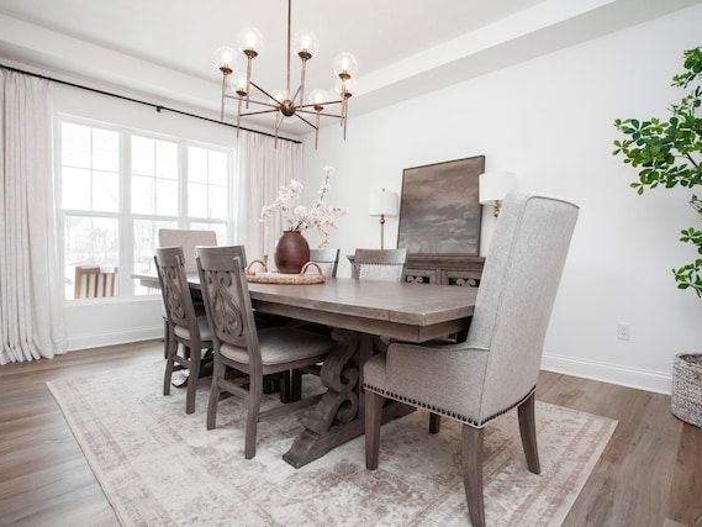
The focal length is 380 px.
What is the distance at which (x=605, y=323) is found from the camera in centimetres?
281

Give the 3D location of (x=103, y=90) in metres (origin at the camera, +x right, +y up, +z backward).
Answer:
(-2.41, 1.68, -3.79)

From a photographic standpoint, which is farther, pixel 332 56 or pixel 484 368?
pixel 332 56

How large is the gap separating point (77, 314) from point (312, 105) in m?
3.05

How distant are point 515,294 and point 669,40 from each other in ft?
8.69

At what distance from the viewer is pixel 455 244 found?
142 inches

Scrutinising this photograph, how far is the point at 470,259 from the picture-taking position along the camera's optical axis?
10.6 feet

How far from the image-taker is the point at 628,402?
2.38m

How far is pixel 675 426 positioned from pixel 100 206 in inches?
193

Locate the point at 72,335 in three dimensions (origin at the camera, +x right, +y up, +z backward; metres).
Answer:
(-2.61, -0.67, -3.66)

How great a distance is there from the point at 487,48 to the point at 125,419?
3587 millimetres

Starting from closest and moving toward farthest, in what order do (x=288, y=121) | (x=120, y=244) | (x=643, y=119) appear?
(x=643, y=119) < (x=120, y=244) < (x=288, y=121)

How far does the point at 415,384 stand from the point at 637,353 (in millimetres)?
2192

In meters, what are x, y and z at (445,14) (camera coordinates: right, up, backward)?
(0.72, 1.89, -2.88)

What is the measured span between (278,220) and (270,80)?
1765 mm

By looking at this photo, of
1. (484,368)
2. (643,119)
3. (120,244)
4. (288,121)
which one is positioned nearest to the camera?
(484,368)

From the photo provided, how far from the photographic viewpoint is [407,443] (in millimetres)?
1869

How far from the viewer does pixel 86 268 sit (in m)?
3.83

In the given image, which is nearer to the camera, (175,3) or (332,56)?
(175,3)

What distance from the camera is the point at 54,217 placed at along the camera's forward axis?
3.54 metres

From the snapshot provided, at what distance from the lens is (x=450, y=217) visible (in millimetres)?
3663

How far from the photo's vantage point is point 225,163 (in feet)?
15.8

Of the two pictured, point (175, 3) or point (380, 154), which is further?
point (380, 154)
